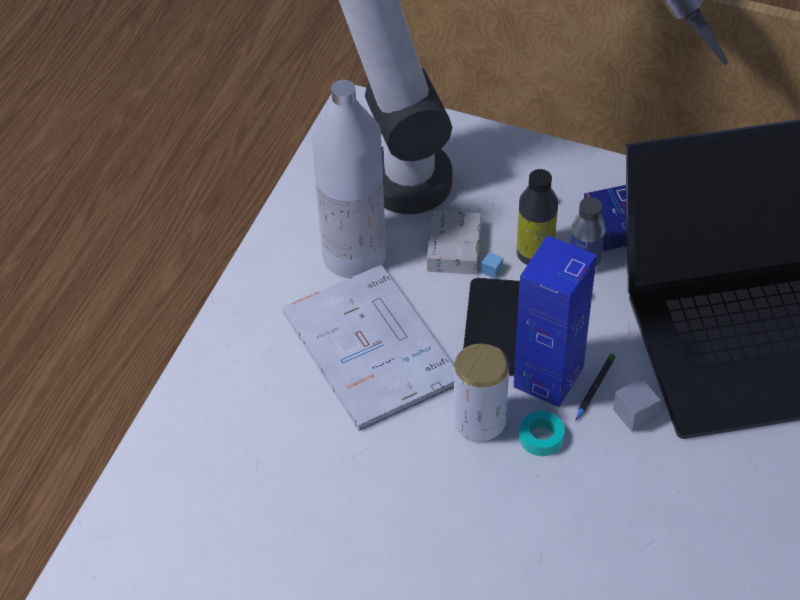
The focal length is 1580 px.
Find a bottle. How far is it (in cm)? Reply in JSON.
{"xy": [589, 228], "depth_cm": 207.8}
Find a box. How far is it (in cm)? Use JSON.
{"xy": [553, 320], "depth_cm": 188.6}
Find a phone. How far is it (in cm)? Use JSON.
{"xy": [493, 315], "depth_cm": 209.6}
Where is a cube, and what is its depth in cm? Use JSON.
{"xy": [492, 265], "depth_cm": 213.3}
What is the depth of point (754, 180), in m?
2.057
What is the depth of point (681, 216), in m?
2.065
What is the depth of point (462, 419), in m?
1.955
